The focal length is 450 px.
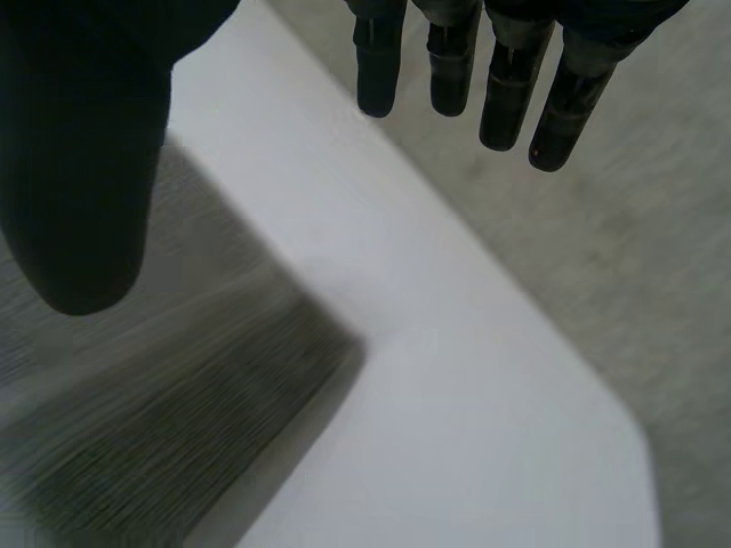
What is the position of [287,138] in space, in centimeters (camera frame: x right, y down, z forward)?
(-7.9, -14.0, 47.9)

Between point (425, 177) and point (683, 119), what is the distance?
1.081 ft

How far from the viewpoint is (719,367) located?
1.891 feet

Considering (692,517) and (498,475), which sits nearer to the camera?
(498,475)

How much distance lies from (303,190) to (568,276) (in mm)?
410

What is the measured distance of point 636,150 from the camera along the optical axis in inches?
21.89

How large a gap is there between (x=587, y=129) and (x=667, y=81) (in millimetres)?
95

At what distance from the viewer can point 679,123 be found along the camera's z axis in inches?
20.84

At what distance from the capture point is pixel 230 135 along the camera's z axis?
16.19 inches

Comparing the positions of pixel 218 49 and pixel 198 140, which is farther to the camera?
pixel 218 49

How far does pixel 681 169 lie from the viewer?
54.0cm

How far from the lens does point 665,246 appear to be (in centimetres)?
56.9

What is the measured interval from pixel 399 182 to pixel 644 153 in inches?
12.10

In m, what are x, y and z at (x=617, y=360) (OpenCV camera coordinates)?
(0.362, 0.128, 0.633)

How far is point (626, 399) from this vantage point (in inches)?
25.24

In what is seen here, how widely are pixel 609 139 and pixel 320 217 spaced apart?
0.40 metres

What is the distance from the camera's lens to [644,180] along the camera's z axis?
561mm

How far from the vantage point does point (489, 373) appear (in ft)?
1.48

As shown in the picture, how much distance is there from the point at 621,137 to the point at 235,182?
479mm

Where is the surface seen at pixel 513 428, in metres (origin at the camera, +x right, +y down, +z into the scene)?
(0.141, 0.148, 0.417)

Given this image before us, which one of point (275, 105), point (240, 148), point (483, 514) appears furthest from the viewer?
point (275, 105)

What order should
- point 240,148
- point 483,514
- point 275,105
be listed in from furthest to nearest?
1. point 275,105
2. point 240,148
3. point 483,514
